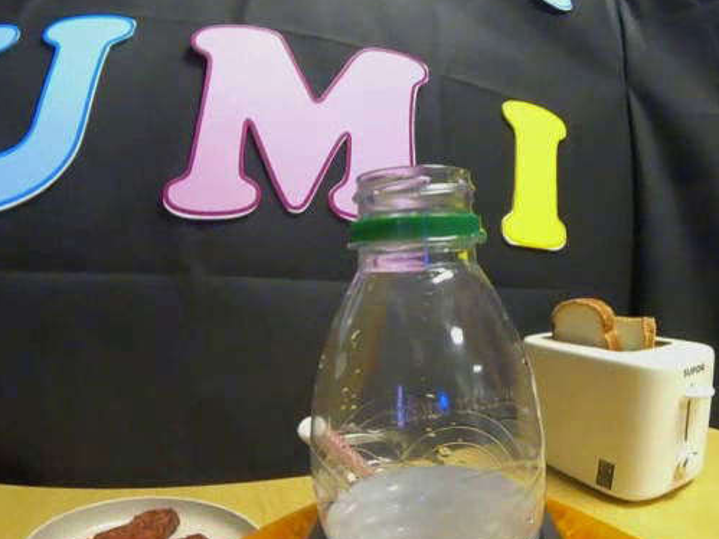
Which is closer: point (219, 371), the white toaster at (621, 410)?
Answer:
white toaster at (621, 410)
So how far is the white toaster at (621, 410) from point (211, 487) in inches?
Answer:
16.9
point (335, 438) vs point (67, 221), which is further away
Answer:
point (67, 221)
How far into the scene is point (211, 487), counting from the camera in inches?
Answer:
17.7
